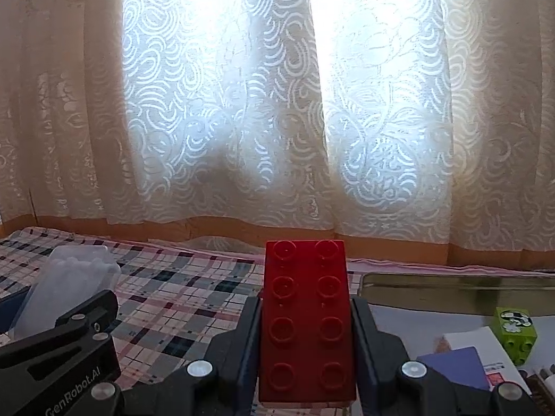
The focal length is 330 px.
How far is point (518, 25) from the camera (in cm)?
25.4
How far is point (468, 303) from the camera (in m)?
0.267
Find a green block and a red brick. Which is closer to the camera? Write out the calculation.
Green block: pixel (515, 327), depth ~ 20.4 cm
Red brick: pixel (307, 324), depth ~ 10.5 cm
Comparison: 10.5 < 20.4
Answer: red brick
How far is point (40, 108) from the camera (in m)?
0.404
